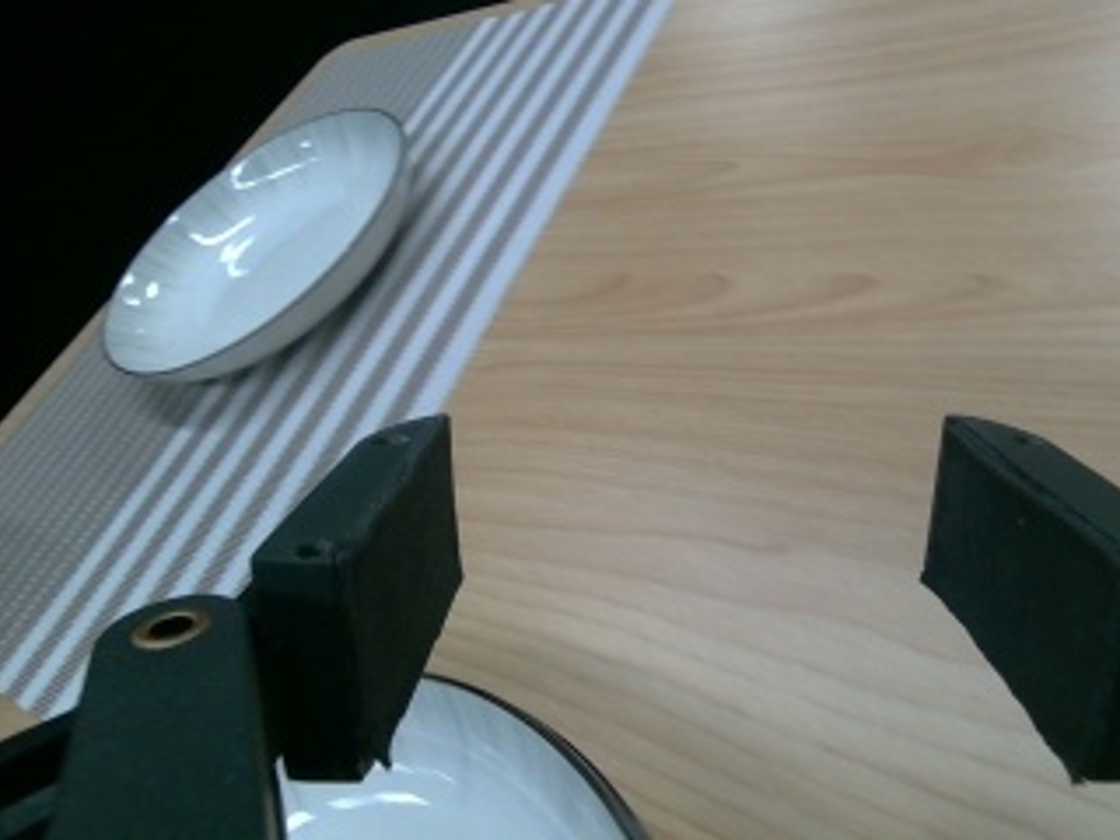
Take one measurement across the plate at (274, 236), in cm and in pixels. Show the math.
Physical size ≈ 17.7 cm
Edges: (122, 369), (405, 133)
Size in pixels = sqrt((405 - 122)^2 + (369 - 133)^2) = 368 px
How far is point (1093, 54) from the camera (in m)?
0.257
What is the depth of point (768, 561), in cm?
19.9
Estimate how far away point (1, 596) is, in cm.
33.1
